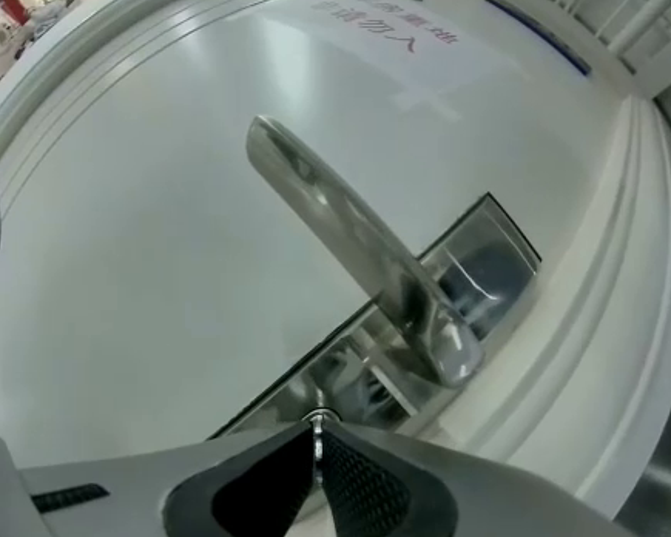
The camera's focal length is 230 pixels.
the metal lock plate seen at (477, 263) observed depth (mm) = 149
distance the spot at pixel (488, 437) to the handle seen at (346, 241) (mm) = 132
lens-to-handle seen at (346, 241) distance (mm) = 85
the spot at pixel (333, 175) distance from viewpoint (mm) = 86
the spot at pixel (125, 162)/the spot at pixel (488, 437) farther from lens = spot at pixel (125, 162)
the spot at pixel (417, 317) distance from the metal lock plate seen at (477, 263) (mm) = 101
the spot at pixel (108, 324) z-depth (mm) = 127
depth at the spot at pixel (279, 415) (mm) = 117
